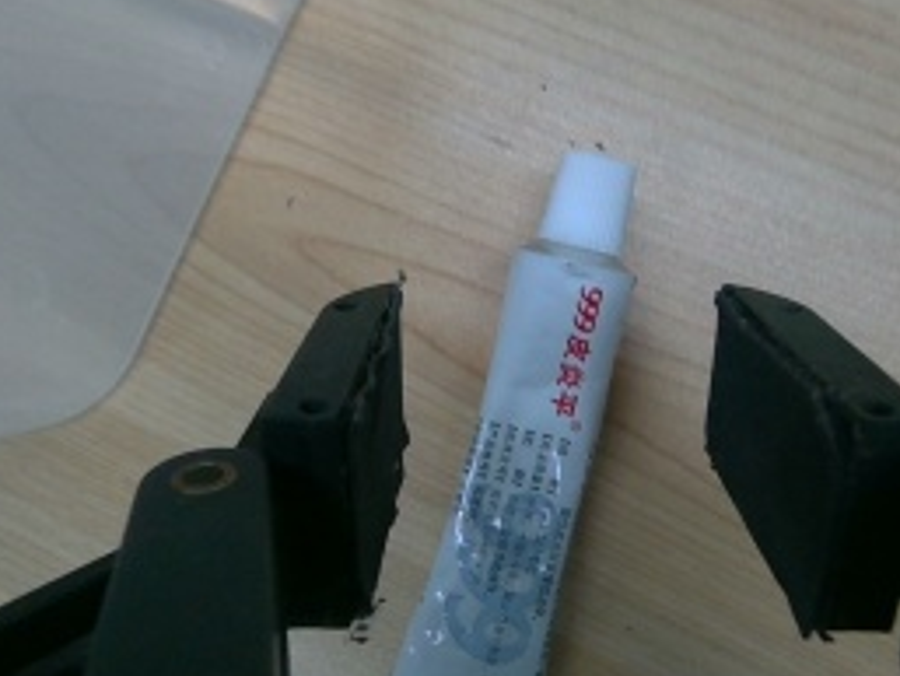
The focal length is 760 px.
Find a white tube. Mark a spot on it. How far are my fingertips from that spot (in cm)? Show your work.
Where the fingertips would meet: at (552, 338), depth ≈ 11.2 cm
White tube: at (471, 670), depth ≈ 12.9 cm
Ahead = object depth - fingertip depth = 12.9 - 11.2 = 1.7 cm
Right of the fingertips ≈ -1.2 cm
Down from the fingertips ≈ 5.8 cm
Straight-line distance = √(ahead² + right² + down²) = √(1.7² + (-1.2)² + 5.8²) = 6.2 cm
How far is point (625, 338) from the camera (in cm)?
14.4
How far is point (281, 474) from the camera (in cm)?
7.3
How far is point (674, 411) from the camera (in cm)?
14.2
